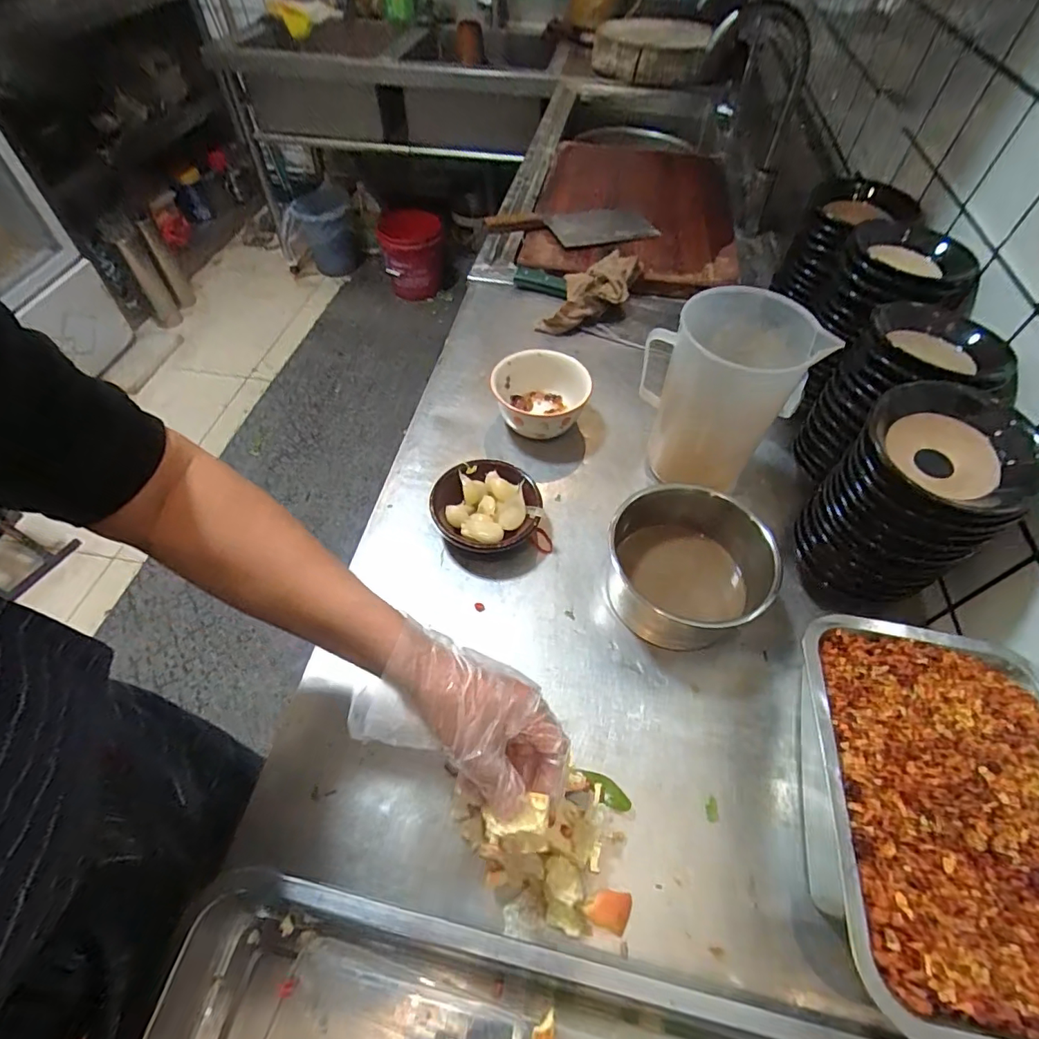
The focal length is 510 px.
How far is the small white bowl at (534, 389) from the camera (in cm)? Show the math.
Endpoints: (490, 388), (592, 388)
Real span ≈ 13.2 cm
Span in pixels = 592 - 490 = 102 px
Distance = focal length · real span / span in pixels = 510 · 13.2 / 102 = 66.0 cm
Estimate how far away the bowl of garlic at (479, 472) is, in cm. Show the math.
Endpoints: (429, 507), (543, 507)
Real span ≈ 12.6 cm
Span in pixels = 543 - 429 = 114 px
Distance = focal length · real span / span in pixels = 510 · 12.6 / 114 = 56.4 cm
